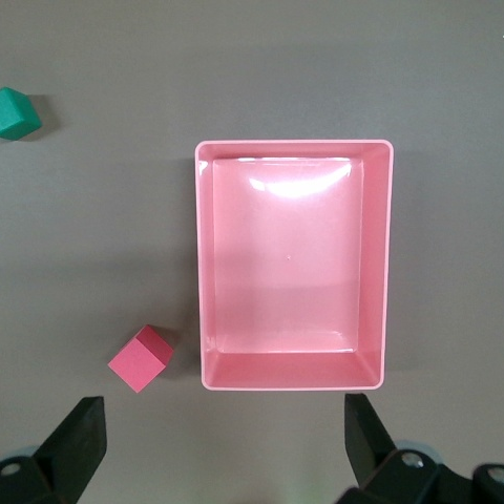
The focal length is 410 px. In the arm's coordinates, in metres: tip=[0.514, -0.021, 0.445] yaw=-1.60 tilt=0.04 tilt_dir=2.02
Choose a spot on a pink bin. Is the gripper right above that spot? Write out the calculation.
Pink bin: at (292, 370)
Spot straight below the gripper: (253, 253)
Error right in the picture ≈ 0.055 m
Error up in the picture ≈ -0.161 m
Picture right, in the arm's axes = (cos(yaw), sin(yaw)) = (cos(-1.60), sin(-1.60)) = (-0.029, -1.000)
Picture up, in the arm's axes = (-sin(yaw), cos(yaw)) = (1.000, -0.029)
Move = error right × picture right + error up × picture up = 0.055 × (-0.029, -1.000) + (-0.161) × (1.000, -0.029) = (-0.163, -0.050) m
New position = tip + move = (0.514, -0.021) + (-0.163, -0.050) = (0.351, -0.071) m
Length of the move = √((-0.163)² + (-0.050)²) = 0.170 m
Lined up (within 0.02 m)? 0.170 ≥ 0.02, so no
